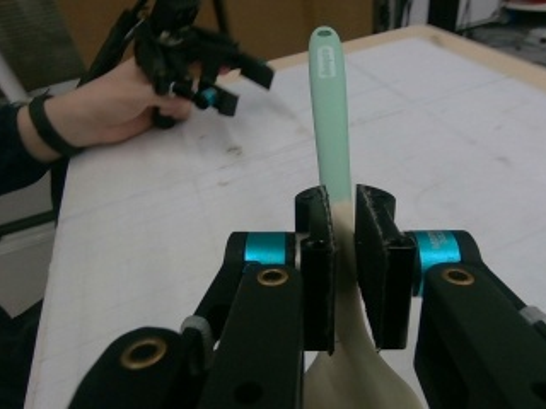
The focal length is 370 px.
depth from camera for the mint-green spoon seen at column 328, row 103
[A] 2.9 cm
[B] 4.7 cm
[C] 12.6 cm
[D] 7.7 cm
C
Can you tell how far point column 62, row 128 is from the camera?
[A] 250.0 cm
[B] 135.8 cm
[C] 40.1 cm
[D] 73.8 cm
C
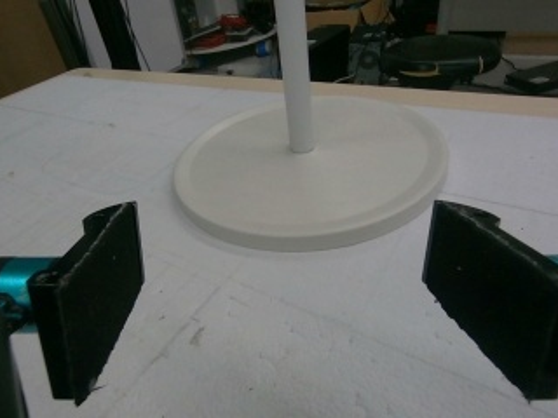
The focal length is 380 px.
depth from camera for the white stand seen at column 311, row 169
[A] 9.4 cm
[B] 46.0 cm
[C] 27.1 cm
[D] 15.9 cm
C
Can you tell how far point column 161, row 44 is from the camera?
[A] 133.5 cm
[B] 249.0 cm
B
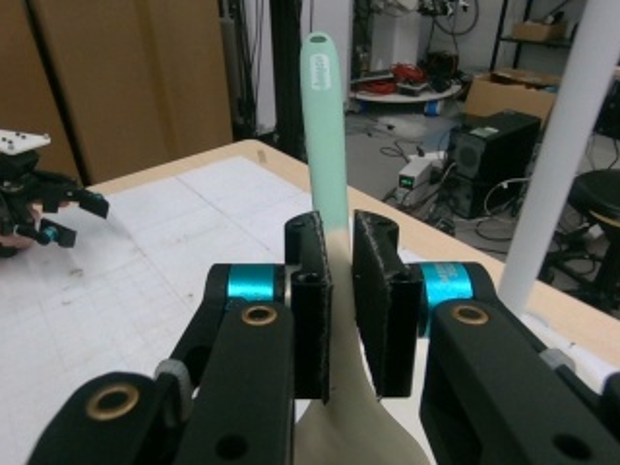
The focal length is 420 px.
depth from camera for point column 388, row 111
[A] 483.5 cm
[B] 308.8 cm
B
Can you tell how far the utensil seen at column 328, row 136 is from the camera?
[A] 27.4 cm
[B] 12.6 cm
B
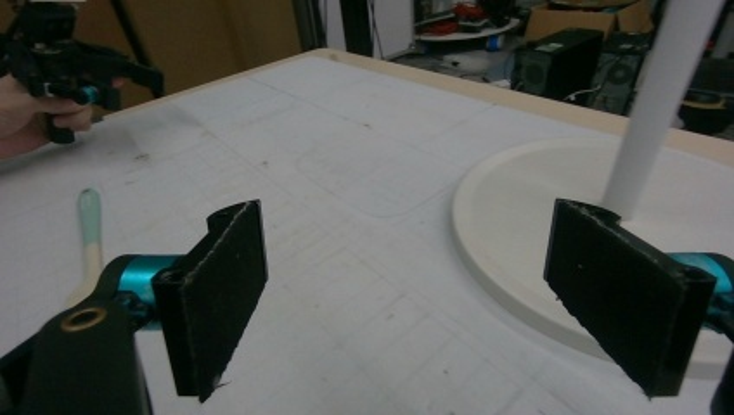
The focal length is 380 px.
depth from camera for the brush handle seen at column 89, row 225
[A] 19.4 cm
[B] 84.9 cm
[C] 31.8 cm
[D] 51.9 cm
C
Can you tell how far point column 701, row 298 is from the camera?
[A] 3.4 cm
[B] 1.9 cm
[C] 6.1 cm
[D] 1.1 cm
C
